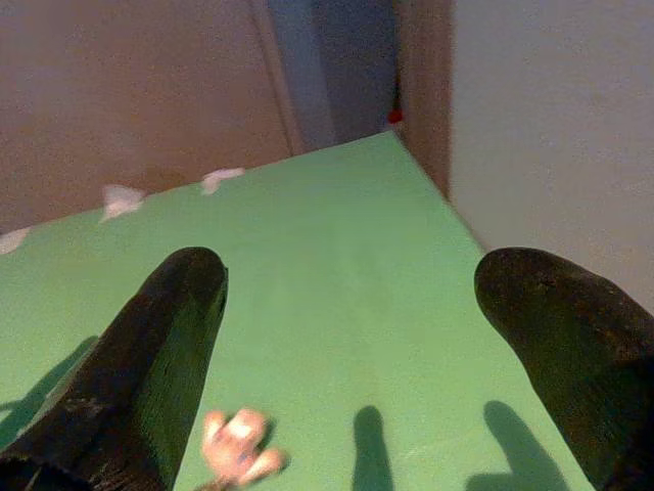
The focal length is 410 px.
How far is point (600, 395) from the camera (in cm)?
6.6
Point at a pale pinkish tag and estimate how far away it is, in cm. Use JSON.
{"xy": [240, 446], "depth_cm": 22.2}
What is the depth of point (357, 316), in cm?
28.1
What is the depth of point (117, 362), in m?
0.062
